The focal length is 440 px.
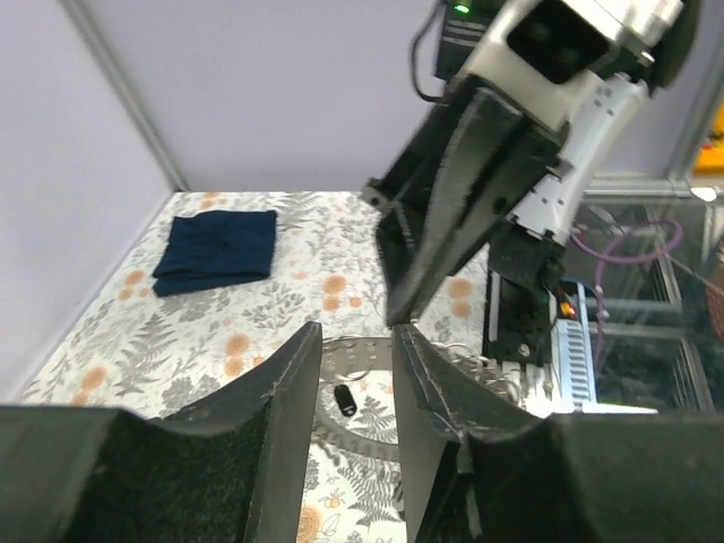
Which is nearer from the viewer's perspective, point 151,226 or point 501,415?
point 501,415

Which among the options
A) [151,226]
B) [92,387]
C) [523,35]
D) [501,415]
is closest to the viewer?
[501,415]

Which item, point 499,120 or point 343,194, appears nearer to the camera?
point 499,120

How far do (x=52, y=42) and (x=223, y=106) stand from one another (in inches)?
11.36

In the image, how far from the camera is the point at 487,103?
20.8 cm

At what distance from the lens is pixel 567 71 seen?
0.686 ft

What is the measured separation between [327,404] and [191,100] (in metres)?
0.665

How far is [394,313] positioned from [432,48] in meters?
0.639

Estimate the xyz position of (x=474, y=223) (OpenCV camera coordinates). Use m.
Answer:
(0.054, -0.027, 0.217)

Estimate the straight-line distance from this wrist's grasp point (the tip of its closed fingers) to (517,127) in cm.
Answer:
13.9

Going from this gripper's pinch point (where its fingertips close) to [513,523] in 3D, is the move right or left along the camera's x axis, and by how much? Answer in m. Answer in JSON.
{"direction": "right", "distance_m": 0.016}

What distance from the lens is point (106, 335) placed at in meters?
0.750

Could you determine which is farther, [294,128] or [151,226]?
[151,226]

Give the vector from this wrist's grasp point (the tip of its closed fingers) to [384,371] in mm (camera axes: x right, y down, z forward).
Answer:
(31, 112, 464)

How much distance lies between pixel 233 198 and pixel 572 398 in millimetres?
751

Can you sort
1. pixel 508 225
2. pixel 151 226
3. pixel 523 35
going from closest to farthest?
pixel 523 35 < pixel 508 225 < pixel 151 226

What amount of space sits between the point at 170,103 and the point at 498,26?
33.49 inches

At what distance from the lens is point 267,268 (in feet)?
2.506

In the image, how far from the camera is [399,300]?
0.675ft

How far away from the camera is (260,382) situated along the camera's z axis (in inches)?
3.58

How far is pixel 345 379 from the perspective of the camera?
613mm

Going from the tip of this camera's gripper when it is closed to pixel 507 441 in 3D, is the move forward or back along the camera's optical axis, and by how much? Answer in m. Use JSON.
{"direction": "back", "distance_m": 0.113}

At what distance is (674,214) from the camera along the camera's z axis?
0.728 meters

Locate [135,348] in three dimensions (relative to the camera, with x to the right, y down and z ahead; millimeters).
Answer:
(-376, 117, 716)

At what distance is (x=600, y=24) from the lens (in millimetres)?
187

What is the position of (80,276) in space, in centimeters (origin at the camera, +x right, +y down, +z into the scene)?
(-53.2, -0.2, 81.7)

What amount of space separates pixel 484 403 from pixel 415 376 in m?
0.019
